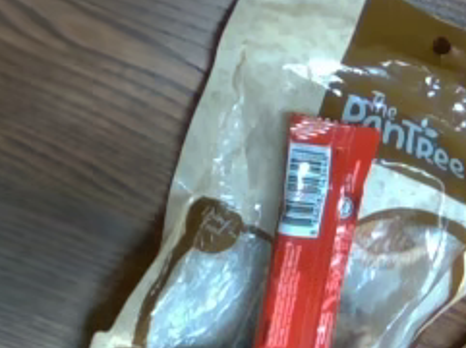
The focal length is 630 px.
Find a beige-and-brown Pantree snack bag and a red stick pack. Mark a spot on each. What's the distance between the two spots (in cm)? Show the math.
Beige-and-brown Pantree snack bag: pixel (335, 53), depth ≈ 23.0 cm
Red stick pack: pixel (329, 145), depth ≈ 22.1 cm
Offset across the image ≈ 3.4 cm
Depth offset = 23.0 - 22.1 = 0.9 cm
Straight-line distance = √(offset across the image² + depth offset²) = √(3.4² + 0.9²) = 3.5 cm
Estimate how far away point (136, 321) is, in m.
0.240
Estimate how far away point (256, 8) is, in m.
0.233
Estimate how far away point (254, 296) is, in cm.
24.1
